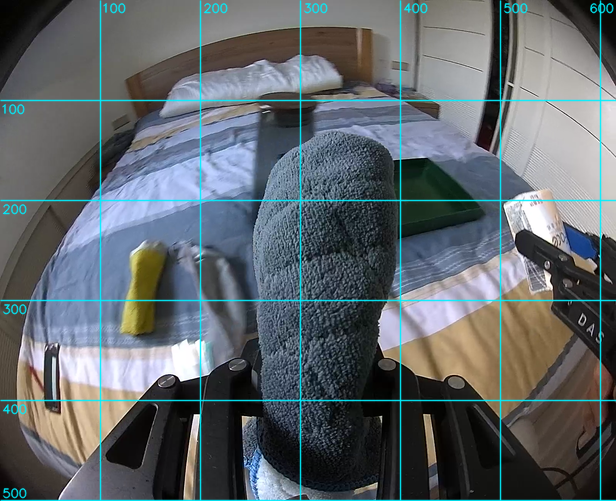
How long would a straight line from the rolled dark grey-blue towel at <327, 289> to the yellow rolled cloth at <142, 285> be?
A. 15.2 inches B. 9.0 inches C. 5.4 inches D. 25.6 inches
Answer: A.
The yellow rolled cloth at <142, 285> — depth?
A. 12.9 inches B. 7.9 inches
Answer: A.
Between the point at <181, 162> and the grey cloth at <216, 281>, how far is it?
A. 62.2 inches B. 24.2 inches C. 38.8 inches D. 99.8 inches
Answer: B.
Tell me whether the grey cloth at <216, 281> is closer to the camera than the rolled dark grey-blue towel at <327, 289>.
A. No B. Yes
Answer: A.
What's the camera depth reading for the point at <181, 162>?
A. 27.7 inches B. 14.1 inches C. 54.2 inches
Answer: A.
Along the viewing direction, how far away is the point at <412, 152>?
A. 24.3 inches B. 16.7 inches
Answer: A.
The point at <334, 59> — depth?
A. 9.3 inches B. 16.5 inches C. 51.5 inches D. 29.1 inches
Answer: C.
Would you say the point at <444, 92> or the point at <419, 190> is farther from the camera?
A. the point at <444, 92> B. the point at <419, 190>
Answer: A.
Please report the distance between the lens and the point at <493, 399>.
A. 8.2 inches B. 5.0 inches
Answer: A.
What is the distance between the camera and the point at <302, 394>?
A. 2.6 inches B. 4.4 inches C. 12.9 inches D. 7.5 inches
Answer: A.
